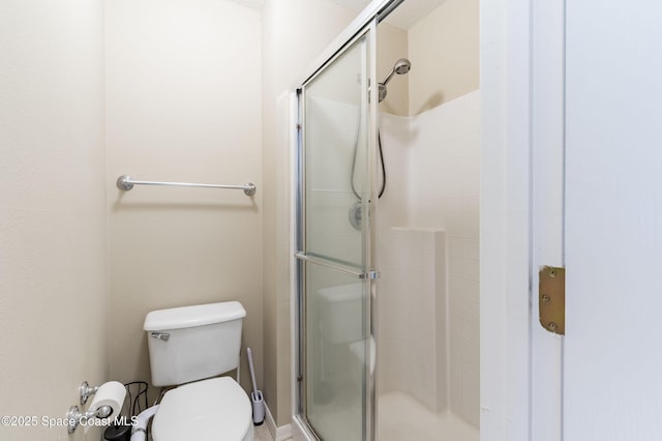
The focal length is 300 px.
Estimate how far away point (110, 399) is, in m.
0.869
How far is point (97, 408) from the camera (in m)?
0.863
